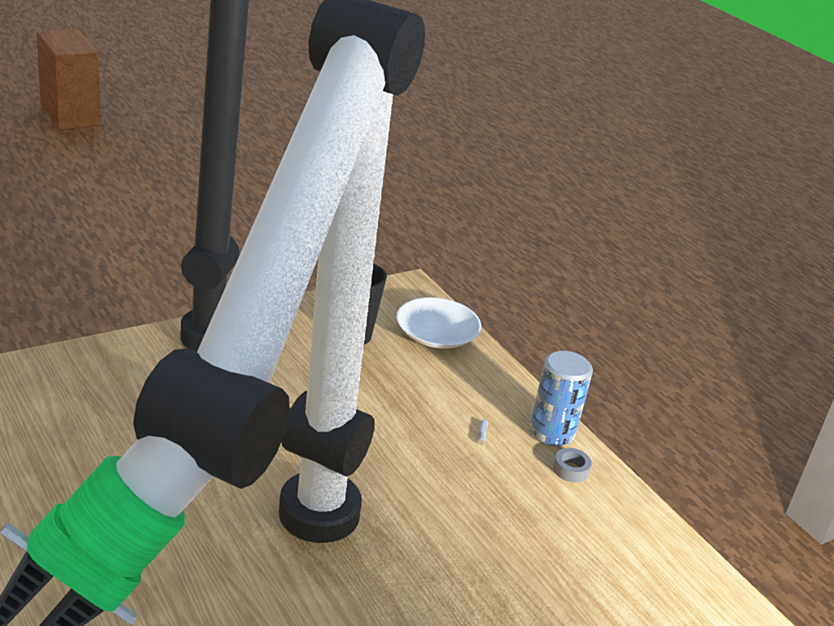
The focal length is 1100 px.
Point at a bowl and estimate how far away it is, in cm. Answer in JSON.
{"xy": [438, 322], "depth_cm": 175.2}
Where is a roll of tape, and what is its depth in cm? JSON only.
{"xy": [568, 470], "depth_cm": 146.7}
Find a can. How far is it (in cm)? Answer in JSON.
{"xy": [560, 398], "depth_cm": 148.5}
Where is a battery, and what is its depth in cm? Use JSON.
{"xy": [482, 432], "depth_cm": 152.3}
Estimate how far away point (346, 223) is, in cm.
110.1
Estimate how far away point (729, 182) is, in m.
4.58
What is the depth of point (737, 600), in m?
1.33
